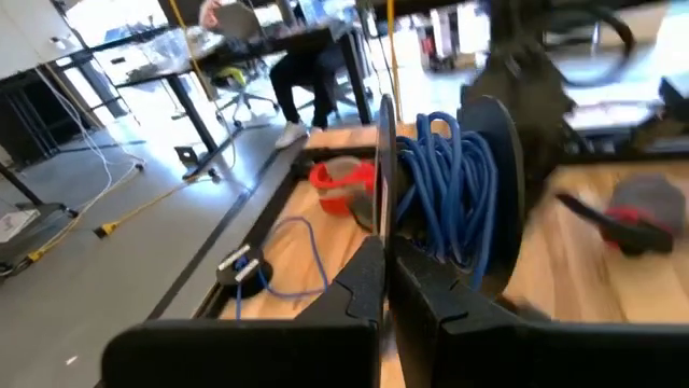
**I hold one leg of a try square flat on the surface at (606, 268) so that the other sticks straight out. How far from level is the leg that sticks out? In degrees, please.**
90°

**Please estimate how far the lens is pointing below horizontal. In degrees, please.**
37°

